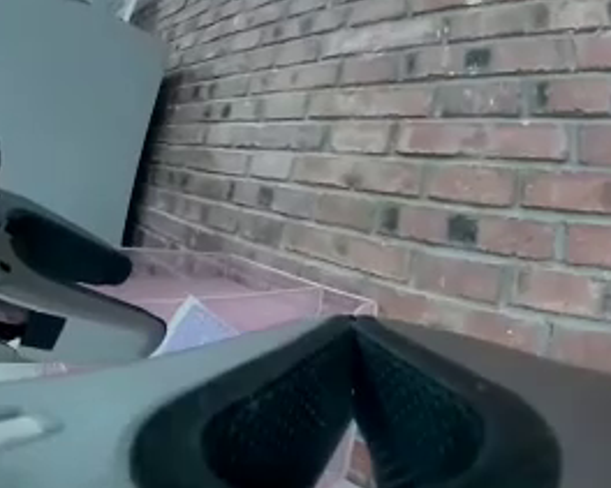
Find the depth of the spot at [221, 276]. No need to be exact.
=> 0.71 m.
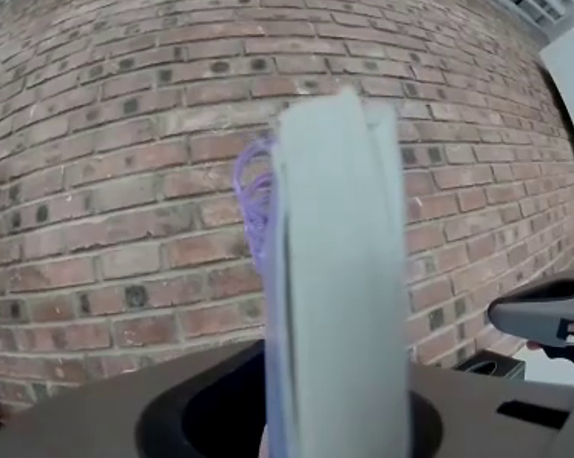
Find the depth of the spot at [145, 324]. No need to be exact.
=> 0.33 m.
